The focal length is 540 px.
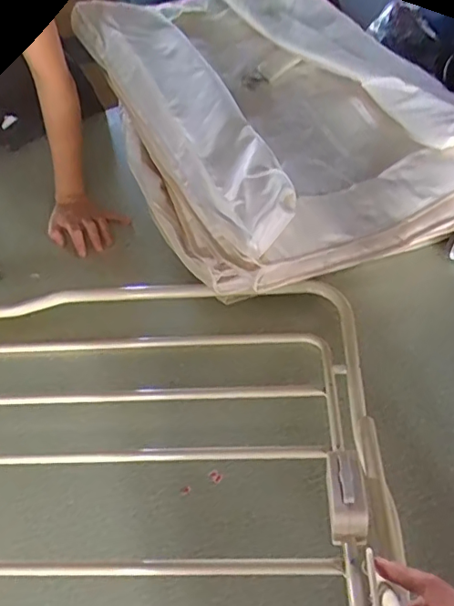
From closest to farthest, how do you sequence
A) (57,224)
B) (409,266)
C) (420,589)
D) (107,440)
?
1. (420,589)
2. (107,440)
3. (409,266)
4. (57,224)

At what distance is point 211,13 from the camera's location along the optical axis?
1.122 m

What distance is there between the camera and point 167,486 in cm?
66.9

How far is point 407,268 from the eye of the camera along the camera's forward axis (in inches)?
32.46

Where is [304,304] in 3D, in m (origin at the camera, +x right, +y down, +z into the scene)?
(0.114, 0.002, 0.784)

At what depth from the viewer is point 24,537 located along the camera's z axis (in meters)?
0.645

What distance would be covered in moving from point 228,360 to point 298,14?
0.678 meters

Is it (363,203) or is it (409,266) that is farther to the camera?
(409,266)

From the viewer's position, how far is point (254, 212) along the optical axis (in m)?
0.651

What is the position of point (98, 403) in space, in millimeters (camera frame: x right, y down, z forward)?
(-171, 135, 724)

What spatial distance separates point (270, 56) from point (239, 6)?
0.150 m

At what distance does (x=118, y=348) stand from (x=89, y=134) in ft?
2.245

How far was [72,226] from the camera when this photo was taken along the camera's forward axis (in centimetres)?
96.8

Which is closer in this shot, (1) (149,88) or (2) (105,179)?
(1) (149,88)

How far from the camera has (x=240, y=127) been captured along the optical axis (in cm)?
79.4

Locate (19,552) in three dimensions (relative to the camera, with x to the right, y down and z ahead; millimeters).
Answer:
(-244, 293, 630)

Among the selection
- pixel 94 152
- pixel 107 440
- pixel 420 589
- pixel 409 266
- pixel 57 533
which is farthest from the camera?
pixel 94 152

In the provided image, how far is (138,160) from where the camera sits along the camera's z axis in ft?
3.000

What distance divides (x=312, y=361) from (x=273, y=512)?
0.223 m

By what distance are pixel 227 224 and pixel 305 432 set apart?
0.279 meters

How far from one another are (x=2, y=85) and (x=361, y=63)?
2.224 feet

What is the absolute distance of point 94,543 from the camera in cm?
63.1

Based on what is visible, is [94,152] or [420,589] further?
[94,152]
